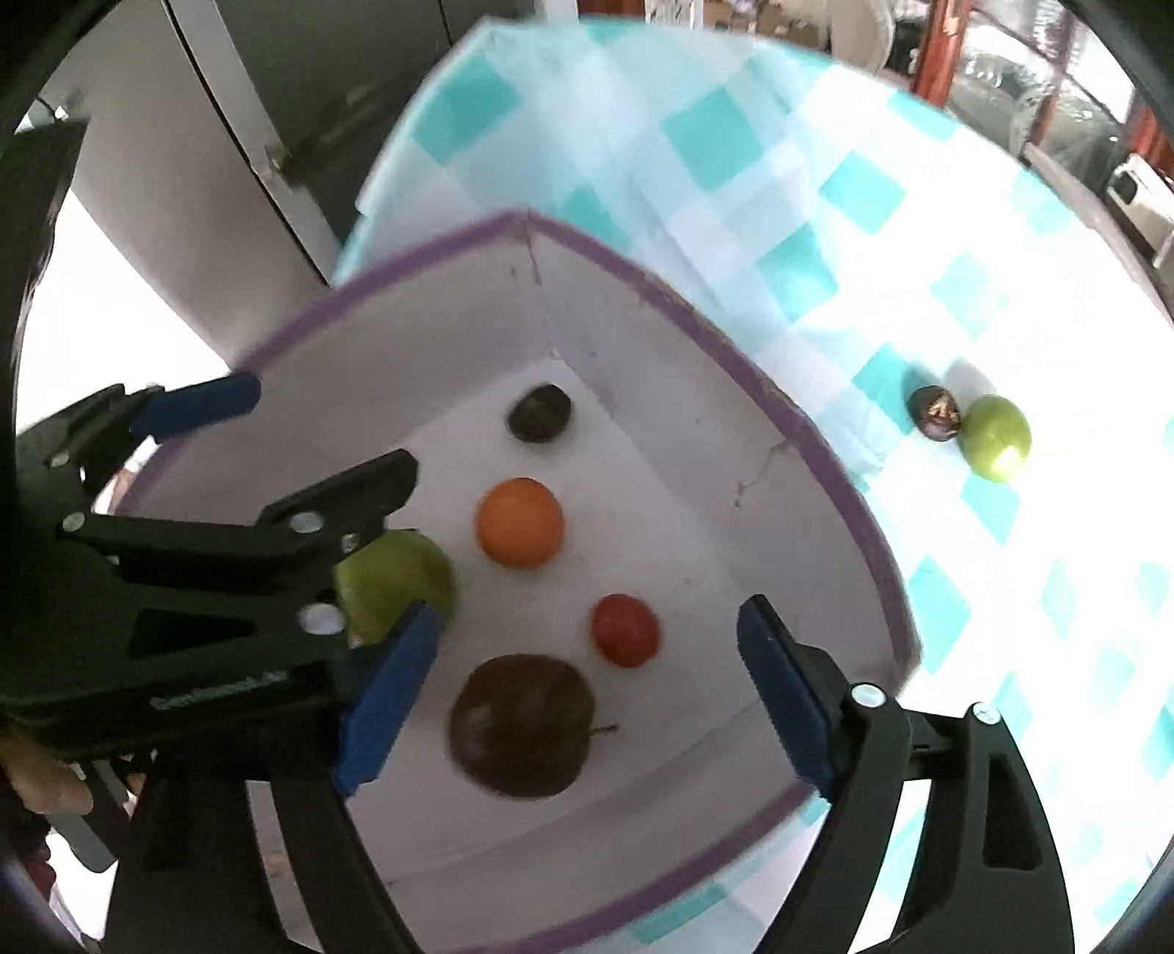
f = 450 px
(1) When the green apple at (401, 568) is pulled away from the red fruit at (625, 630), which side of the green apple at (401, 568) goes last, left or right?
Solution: Right
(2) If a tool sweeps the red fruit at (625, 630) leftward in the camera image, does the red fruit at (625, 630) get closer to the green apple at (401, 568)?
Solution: Yes
